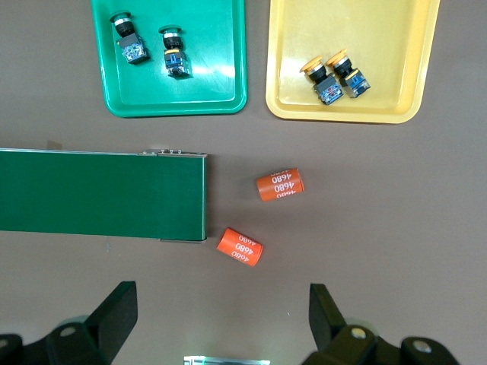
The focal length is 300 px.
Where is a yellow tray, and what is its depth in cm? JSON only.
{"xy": [380, 31], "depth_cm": 49.7}
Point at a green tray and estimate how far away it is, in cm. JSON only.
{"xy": [214, 84], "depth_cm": 52.9}
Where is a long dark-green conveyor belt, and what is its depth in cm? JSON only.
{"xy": [100, 191], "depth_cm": 51.2}
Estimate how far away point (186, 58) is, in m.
0.516
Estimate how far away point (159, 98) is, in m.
0.538
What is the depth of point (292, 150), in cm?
55.3
